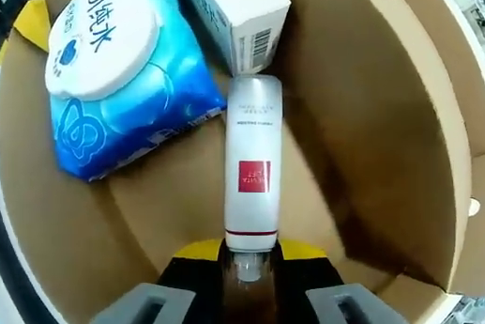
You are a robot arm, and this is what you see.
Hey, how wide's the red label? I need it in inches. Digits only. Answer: 0.6
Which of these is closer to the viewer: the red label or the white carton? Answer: white carton
